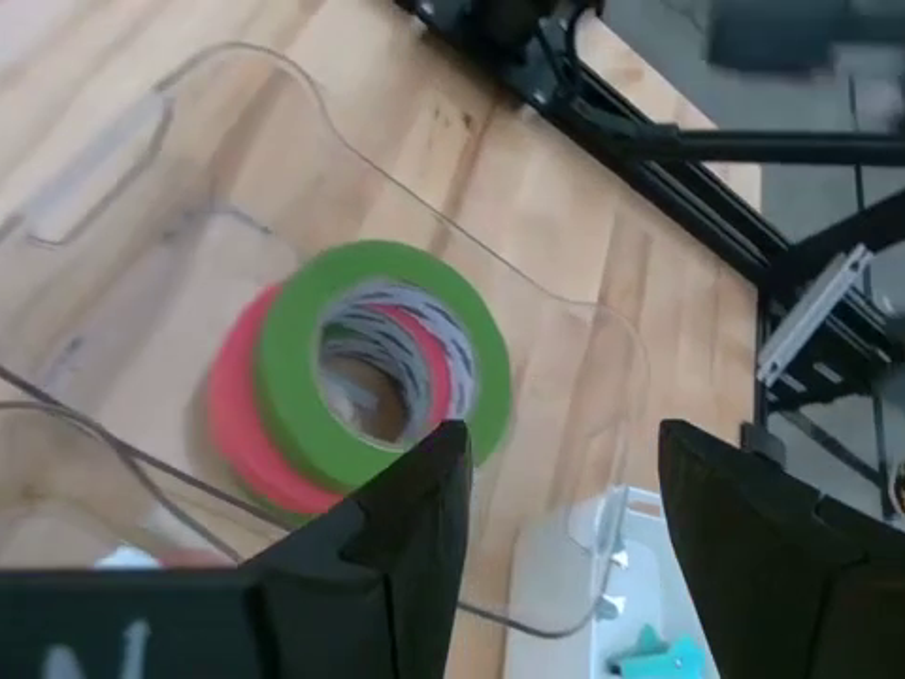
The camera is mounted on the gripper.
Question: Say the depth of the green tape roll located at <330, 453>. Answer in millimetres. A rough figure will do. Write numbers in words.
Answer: Two hundred forty-six millimetres

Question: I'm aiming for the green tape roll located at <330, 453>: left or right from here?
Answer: Left

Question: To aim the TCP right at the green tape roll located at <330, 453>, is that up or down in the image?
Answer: Down

